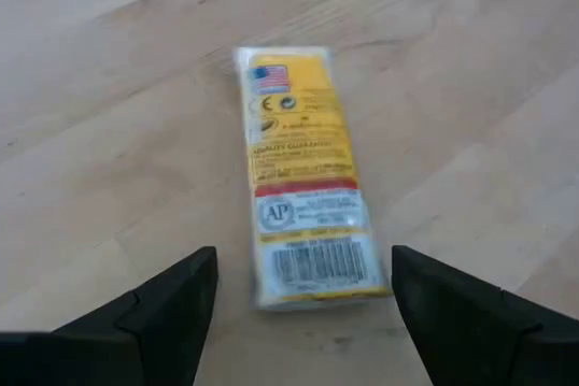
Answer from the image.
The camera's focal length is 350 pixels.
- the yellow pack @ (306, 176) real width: 3 centimeters
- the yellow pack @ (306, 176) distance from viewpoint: 10 centimeters
